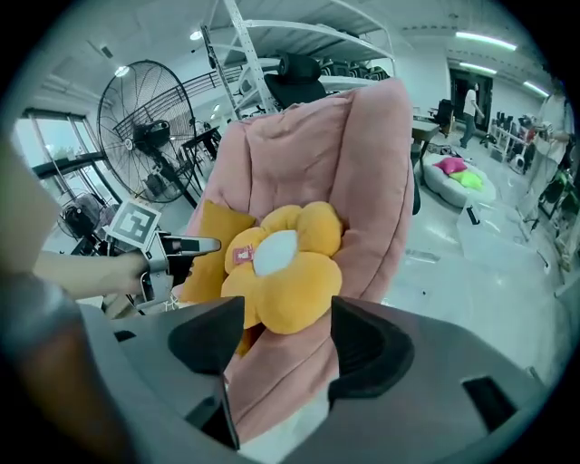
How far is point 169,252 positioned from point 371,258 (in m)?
0.301

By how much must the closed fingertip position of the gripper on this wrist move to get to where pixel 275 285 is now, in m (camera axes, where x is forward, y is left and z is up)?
(0.083, 0.010, -0.027)

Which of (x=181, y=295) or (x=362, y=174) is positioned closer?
(x=362, y=174)

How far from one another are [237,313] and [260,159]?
1.553 ft

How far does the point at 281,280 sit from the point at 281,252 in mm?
74

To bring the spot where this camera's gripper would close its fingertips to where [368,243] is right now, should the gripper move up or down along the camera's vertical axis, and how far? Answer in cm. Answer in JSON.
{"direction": "up", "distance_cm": 3.5}

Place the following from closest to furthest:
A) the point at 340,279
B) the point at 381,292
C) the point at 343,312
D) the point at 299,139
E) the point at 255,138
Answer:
the point at 343,312, the point at 381,292, the point at 340,279, the point at 299,139, the point at 255,138

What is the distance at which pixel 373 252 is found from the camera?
159mm

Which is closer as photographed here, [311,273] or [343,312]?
[343,312]

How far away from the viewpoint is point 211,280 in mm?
377

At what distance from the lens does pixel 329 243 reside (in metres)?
0.209

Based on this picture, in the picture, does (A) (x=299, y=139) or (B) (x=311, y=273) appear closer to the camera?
(B) (x=311, y=273)

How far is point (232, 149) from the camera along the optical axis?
0.466 meters

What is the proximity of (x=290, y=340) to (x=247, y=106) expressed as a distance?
56.86 inches

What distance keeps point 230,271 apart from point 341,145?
0.398 metres

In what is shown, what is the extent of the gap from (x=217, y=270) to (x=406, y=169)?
49.8cm

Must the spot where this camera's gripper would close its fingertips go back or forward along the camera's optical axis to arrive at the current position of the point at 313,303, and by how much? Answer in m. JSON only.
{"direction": "forward", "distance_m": 0.050}

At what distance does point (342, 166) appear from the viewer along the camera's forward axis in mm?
265

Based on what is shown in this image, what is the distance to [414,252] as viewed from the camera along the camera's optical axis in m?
0.486

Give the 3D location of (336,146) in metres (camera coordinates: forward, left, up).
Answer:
(0.288, -0.118, 0.200)

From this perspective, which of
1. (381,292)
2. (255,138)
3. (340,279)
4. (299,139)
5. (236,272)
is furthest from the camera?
(255,138)

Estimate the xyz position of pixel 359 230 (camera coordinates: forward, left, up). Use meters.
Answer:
(0.185, -0.104, -0.001)

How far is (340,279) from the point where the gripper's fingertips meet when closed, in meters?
0.104

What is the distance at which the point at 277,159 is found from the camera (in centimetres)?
39.5

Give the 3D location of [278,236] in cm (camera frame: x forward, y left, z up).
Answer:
(29.6, 1.9, -1.6)

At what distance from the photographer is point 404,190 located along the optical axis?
14.5cm

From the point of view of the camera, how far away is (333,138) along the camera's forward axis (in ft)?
0.928
